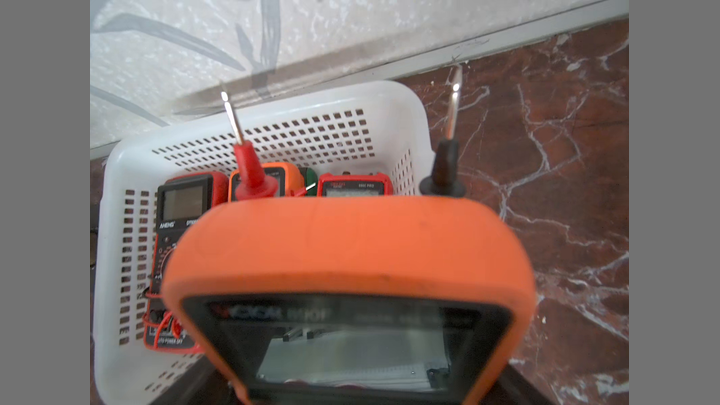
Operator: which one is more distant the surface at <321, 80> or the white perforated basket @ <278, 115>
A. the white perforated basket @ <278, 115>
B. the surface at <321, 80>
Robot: B. the surface at <321, 80>
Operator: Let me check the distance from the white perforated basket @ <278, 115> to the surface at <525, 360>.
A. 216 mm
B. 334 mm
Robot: B. 334 mm
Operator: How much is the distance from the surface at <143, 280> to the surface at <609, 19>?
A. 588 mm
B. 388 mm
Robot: A. 588 mm
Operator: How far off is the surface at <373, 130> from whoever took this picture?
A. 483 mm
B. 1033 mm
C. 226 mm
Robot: C. 226 mm
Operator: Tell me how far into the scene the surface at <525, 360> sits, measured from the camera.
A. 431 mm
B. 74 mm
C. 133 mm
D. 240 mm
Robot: D. 240 mm
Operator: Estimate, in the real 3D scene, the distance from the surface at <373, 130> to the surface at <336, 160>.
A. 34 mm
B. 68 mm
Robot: B. 68 mm
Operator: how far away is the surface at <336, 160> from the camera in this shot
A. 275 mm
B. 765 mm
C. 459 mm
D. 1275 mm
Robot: A. 275 mm
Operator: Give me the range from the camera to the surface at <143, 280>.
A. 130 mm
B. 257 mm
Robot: B. 257 mm
